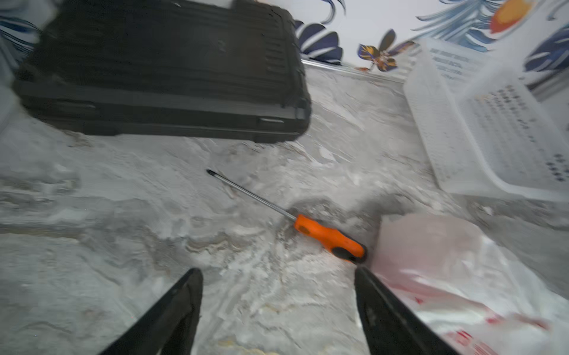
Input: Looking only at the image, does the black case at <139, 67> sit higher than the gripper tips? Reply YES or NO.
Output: YES.
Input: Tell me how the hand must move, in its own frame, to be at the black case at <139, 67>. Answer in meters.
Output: The fingertips will meet the black case at <139, 67> after a gripper-frame move of 0.187 m left, 0.080 m up and 0.230 m forward.
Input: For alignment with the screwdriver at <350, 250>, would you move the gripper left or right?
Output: Right, I think.
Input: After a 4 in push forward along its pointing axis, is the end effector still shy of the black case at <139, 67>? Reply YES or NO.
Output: YES.
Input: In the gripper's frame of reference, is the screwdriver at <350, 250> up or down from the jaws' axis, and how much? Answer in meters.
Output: The gripper should go 0.129 m down.
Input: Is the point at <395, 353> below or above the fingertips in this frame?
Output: In the frame, the point at <395, 353> is below the fingertips.
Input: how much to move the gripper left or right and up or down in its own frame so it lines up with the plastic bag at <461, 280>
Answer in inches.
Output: It's 7.6 in right and 4.3 in down in the gripper's frame.
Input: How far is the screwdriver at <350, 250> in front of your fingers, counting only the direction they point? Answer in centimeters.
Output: The screwdriver at <350, 250>: 13.2 cm.
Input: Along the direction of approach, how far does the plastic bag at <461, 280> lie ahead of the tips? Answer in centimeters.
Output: Approximately 7.6 cm.
